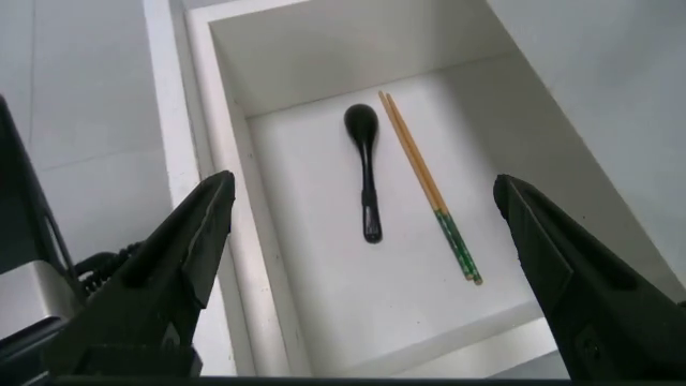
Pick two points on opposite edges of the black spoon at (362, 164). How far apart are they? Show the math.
Actual size ≈ 15.3 cm
Edge pixels: (360, 104), (365, 240)
Size in pixels = √((365 − 360)² + (240 − 104)²) = 136 px
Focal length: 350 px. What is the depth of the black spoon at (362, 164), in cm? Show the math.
Distance = focal length × actual size ÷ size in pixels = 350 × 15.3 ÷ 136 = 39.4 cm
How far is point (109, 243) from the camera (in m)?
0.77
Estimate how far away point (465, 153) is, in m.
0.40
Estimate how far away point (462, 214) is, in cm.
36.8
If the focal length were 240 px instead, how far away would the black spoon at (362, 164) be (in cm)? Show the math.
Distance = focal length × actual size ÷ size in pixels = 240 × 15.3 ÷ 136 = 27.0 cm
